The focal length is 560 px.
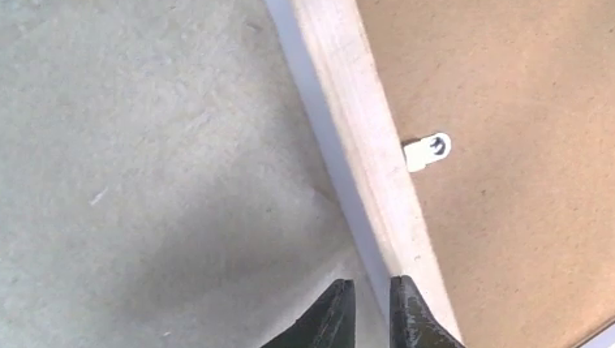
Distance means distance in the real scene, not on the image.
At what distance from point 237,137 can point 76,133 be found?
3.7 cm

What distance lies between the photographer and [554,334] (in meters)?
0.19

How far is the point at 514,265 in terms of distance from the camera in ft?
0.58

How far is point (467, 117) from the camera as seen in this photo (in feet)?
0.52

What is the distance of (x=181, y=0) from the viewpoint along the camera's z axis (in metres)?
0.14

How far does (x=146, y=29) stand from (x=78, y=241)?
5.3 cm

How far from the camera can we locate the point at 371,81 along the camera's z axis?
5.38 inches

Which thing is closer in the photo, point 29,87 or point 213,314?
point 29,87

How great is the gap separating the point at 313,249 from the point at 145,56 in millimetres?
67

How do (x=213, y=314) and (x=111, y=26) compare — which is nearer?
(x=111, y=26)

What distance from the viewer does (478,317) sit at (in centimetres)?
17.8

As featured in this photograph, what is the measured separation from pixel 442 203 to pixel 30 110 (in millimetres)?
106

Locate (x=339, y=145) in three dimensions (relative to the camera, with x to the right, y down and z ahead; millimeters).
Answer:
(9, -7, 143)

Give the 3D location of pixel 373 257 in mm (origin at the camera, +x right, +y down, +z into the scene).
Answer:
(19, 24, 159)

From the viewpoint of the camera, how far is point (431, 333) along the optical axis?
0.10 meters

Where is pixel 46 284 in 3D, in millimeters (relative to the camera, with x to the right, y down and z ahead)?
(-61, 27, 144)

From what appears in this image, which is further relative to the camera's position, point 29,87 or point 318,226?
point 318,226

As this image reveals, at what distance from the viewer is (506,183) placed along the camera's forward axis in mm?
168

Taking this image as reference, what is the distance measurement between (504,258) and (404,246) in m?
0.04

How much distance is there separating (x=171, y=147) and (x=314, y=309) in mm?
56

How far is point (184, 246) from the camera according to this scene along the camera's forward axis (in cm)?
15.1
